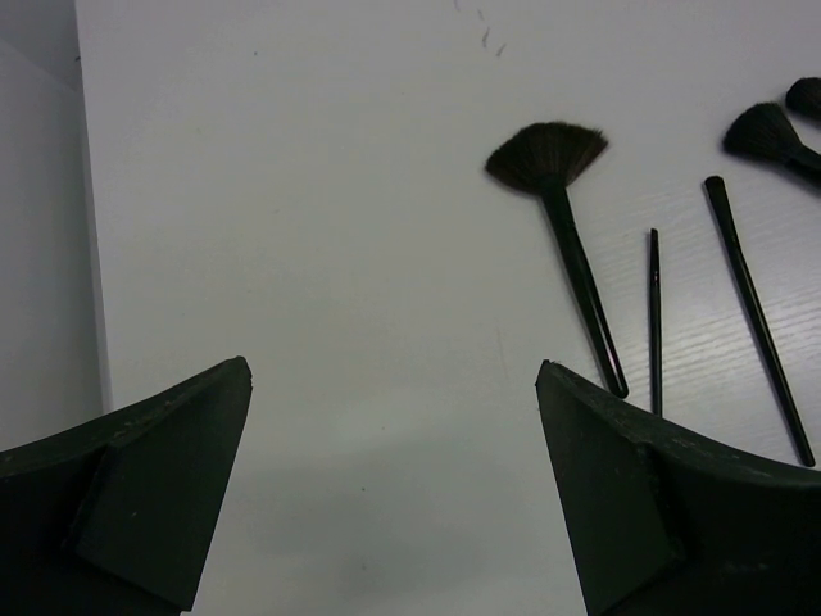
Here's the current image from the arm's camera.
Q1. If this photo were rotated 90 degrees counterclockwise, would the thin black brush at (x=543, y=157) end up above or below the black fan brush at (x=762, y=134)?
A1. below

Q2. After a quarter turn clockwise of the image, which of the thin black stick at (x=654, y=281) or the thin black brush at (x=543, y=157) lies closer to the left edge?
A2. the thin black stick

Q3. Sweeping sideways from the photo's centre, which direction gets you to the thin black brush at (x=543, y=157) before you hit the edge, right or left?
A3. right

